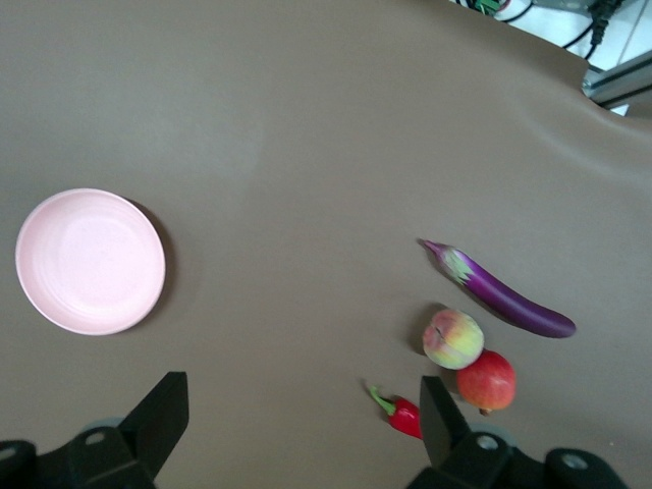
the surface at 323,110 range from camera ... 54.0 centimeters.
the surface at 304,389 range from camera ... 57.9 centimeters.
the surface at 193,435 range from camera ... 58.0 centimeters.
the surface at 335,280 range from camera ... 56.5 centimeters.
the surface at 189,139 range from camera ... 53.9 centimeters.
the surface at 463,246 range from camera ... 56.5 centimeters.
